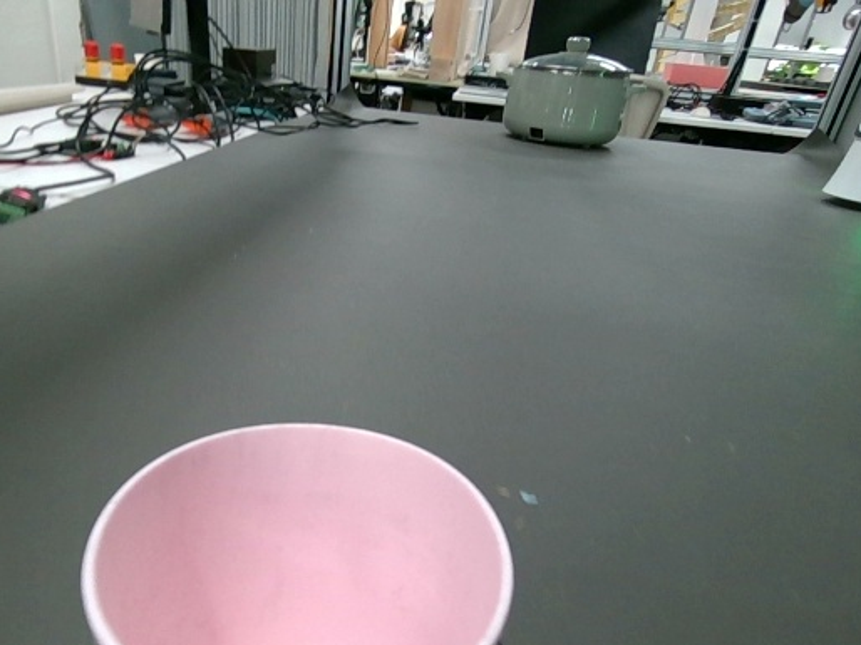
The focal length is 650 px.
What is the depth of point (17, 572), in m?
0.22
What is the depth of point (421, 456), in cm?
13.4
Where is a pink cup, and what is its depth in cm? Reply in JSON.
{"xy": [299, 585], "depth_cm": 15.3}
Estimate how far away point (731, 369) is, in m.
0.41
